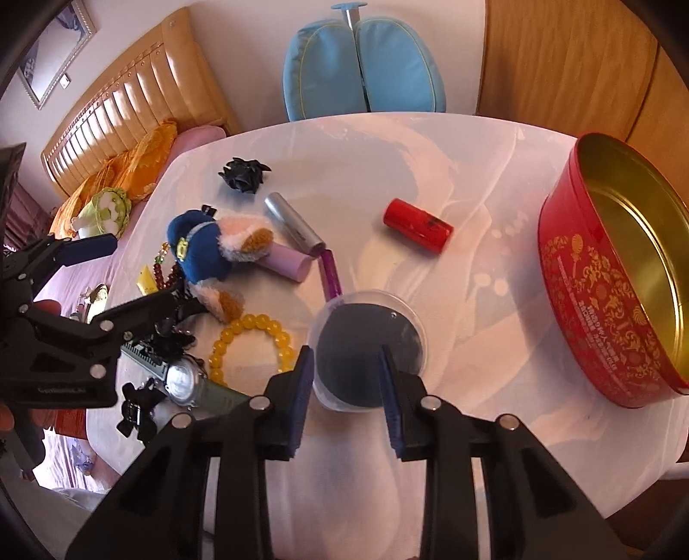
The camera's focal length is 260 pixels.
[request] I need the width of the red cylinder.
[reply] 0.027 meters
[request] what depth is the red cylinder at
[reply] 0.193 meters
